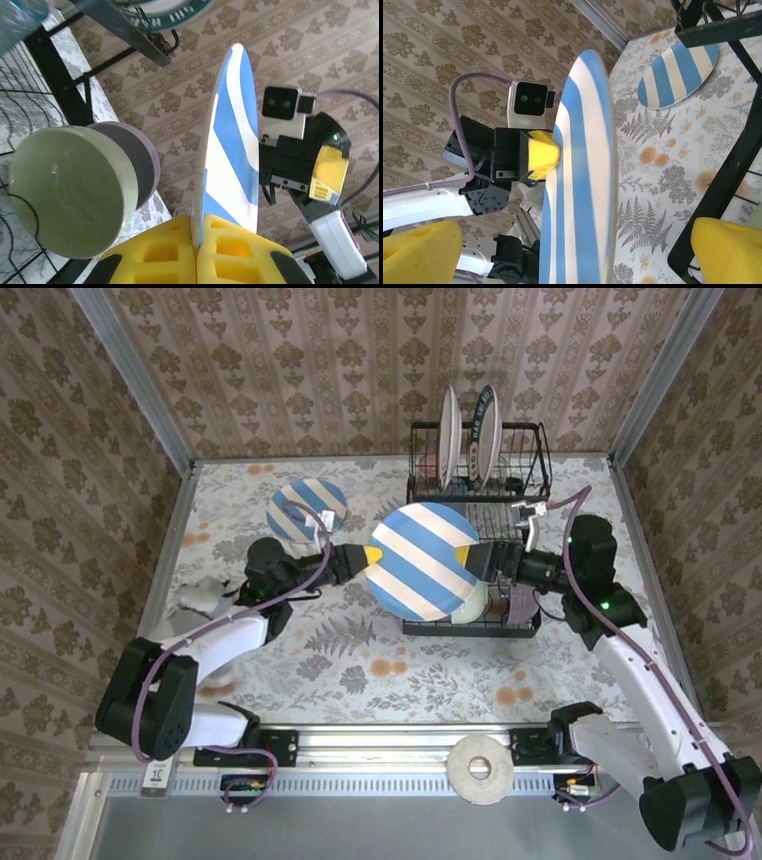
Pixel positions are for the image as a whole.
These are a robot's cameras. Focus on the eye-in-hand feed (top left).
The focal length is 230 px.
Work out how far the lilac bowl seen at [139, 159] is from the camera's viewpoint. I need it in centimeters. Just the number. 34.5
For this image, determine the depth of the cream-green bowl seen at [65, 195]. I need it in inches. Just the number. 11.7
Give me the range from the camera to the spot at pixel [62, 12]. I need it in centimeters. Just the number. 68.8
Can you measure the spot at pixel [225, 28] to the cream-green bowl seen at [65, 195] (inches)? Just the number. 24.3
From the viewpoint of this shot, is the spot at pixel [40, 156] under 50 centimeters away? yes
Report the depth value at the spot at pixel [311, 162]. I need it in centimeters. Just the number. 26.9
